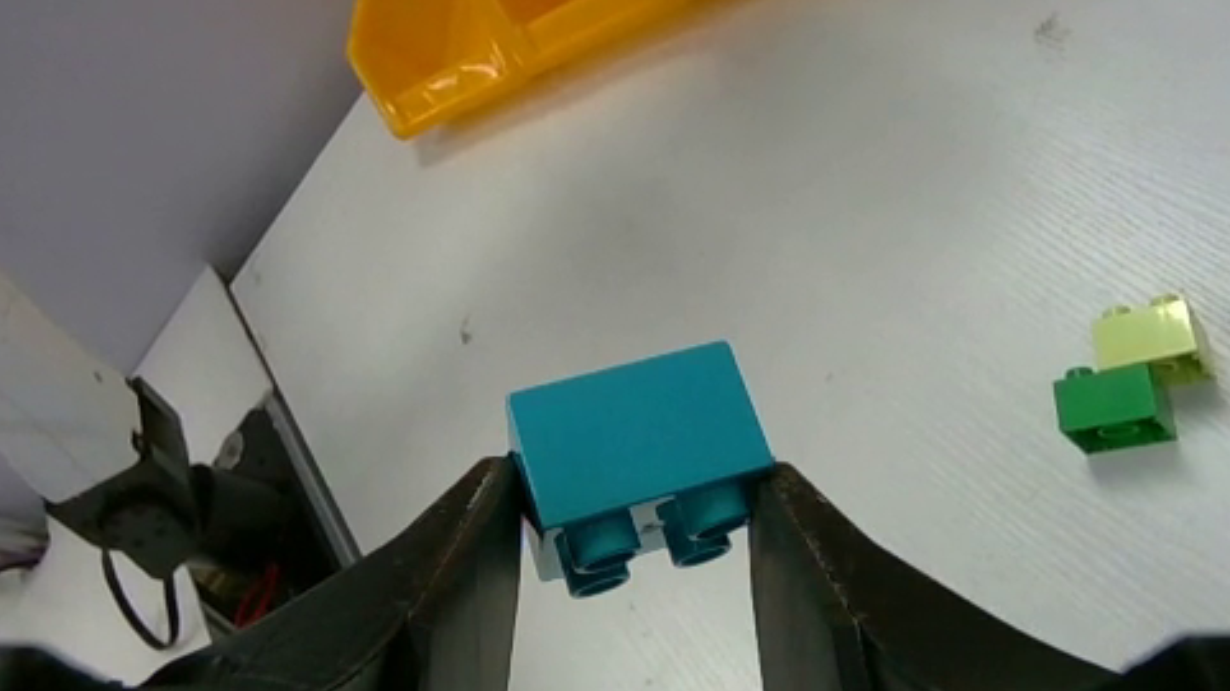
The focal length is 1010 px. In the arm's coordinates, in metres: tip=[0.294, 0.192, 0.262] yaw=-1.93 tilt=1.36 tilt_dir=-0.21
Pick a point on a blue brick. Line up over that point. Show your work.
Blue brick: pixel (652, 447)
Spot straight below the gripper: (634, 480)
Gap right in the picture ~ 0.012 m
Gap up in the picture ~ -0.001 m
Picture right, in the arm's axes = (cos(yaw), sin(yaw)) = (cos(-1.93), sin(-1.93)) = (-0.352, -0.936)
Picture up, in the arm's axes = (-sin(yaw), cos(yaw)) = (0.936, -0.352)
Move = gap right * picture right + gap up * picture up = 0.012 * (-0.352, -0.936) + (-0.001) * (0.936, -0.352) = (-0.005, -0.011) m
New position = tip + move = (0.294, 0.192) + (-0.005, -0.011) = (0.289, 0.181) m
Length of the move = sqrt((-0.005)**2 + (-0.011)**2) = 0.012 m
Lined up already (within 0.02 m)? 0.012 < 0.02, so yes
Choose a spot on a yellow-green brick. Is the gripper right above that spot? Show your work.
Yellow-green brick: pixel (1162, 337)
Spot straight below the gripper: (634, 480)
Gap right in the picture ~ 0.049 m
Gap up in the picture ~ 0.101 m
Picture right, in the arm's axes = (cos(yaw), sin(yaw)) = (cos(-1.93), sin(-1.93)) = (-0.352, -0.936)
Picture up, in the arm's axes = (-sin(yaw), cos(yaw)) = (0.936, -0.352)
Move = gap right * picture right + gap up * picture up = 0.049 * (-0.352, -0.936) + 0.101 * (0.936, -0.352) = (0.077, -0.081) m
New position = tip + move = (0.294, 0.192) + (0.077, -0.081) = (0.371, 0.111) m
Length of the move = sqrt(0.077**2 + (-0.081)**2) = 0.112 m
Lined up (within 0.02 m)? 0.112 >= 0.02, so no
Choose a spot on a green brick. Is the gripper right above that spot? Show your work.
Green brick: pixel (1111, 409)
Spot straight below the gripper: (634, 480)
Gap right in the picture ~ 0.029 m
Gap up in the picture ~ 0.080 m
Picture right, in the arm's axes = (cos(yaw), sin(yaw)) = (cos(-1.93), sin(-1.93)) = (-0.352, -0.936)
Picture up, in the arm's axes = (-sin(yaw), cos(yaw)) = (0.936, -0.352)
Move = gap right * picture right + gap up * picture up = 0.029 * (-0.352, -0.936) + 0.080 * (0.936, -0.352) = (0.065, -0.055) m
New position = tip + move = (0.294, 0.192) + (0.065, -0.055) = (0.359, 0.137) m
Length of the move = sqrt(0.065**2 + (-0.055)**2) = 0.085 m
Lined up (within 0.02 m)? 0.085 >= 0.02, so no
